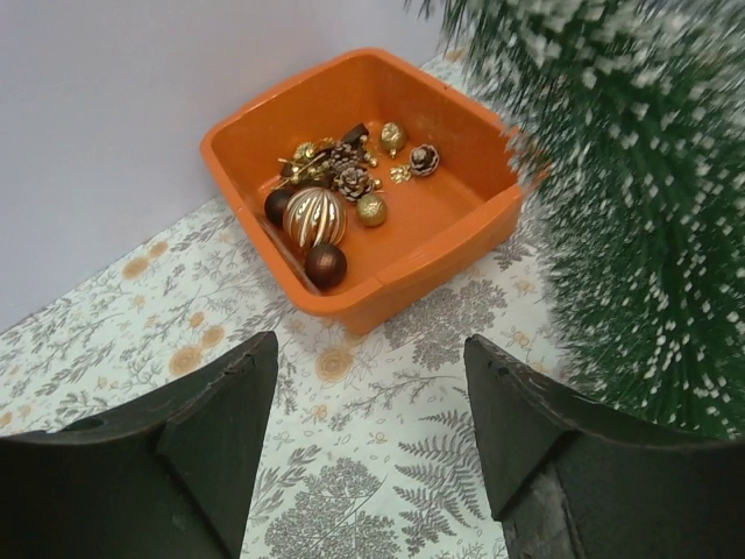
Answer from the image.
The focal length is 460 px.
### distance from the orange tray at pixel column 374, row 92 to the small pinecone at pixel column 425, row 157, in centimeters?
15.7 centimeters.

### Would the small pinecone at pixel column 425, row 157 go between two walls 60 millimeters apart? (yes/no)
Yes.

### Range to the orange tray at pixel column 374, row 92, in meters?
0.651 meters.

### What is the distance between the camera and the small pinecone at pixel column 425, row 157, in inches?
22.4 inches.

